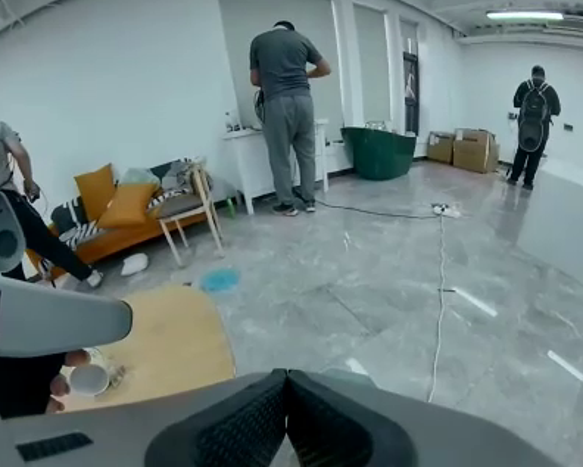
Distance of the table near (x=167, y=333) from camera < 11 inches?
No
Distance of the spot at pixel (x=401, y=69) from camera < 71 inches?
No
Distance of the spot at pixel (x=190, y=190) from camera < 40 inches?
No
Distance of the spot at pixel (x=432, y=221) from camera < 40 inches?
No
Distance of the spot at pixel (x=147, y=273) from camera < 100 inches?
Yes
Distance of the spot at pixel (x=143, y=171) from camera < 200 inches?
Yes
